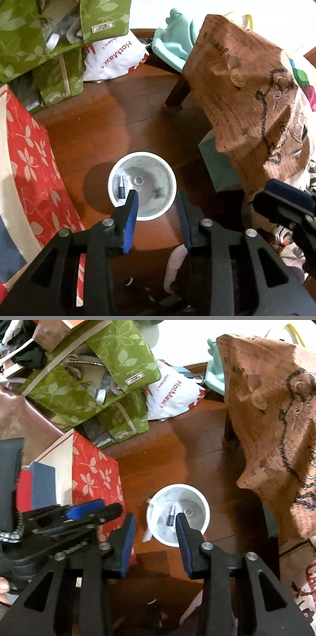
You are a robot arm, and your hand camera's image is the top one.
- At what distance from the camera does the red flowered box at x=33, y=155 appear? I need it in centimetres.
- 29.3 centimetres
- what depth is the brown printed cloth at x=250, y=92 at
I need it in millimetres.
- 273 millimetres
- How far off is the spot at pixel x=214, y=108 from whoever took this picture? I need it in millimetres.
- 370 millimetres
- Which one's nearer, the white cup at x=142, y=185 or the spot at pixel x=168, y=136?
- The white cup at x=142, y=185
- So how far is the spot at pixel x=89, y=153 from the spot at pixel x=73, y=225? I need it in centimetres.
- 28.2 centimetres
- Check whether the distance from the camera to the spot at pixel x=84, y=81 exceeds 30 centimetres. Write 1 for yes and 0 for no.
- 1
